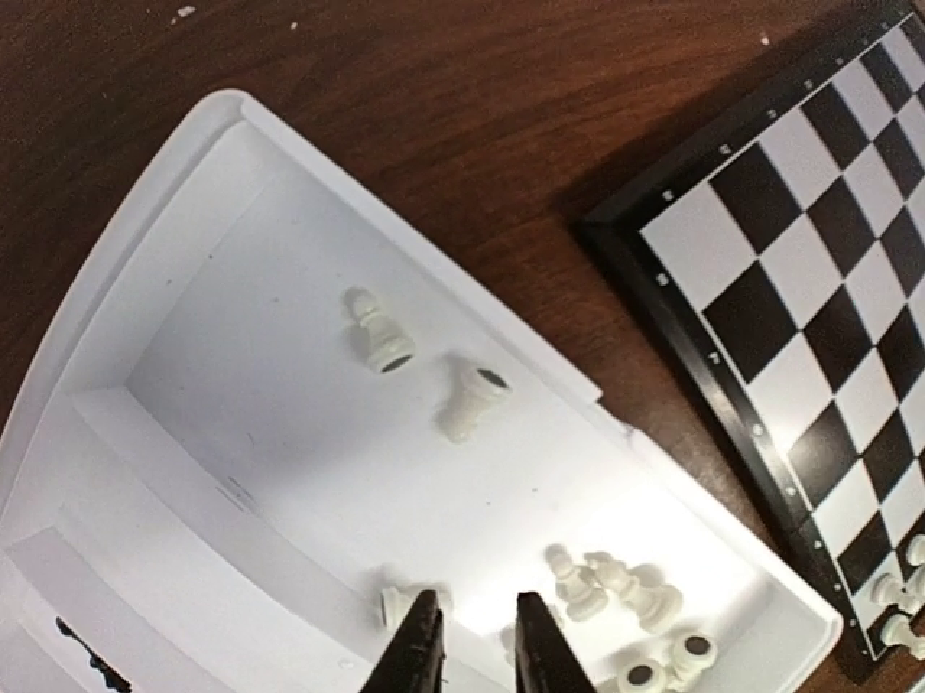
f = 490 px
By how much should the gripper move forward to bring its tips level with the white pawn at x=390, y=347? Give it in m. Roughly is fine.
0.07 meters
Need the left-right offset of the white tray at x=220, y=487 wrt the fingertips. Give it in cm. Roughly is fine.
Left by 9 centimeters
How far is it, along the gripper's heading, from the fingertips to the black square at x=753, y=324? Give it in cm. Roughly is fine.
8 centimeters
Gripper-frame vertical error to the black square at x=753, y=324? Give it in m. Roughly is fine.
Up by 0.04 meters
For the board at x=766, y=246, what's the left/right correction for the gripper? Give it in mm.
Right by 99 millimeters
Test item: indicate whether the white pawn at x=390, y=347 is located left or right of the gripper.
Left
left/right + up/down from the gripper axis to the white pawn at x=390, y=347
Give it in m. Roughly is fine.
Left by 0.03 meters and up by 0.03 meters
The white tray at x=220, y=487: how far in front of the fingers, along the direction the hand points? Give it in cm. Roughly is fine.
5 centimeters
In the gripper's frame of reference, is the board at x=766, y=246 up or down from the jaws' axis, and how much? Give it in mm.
Up by 63 millimeters
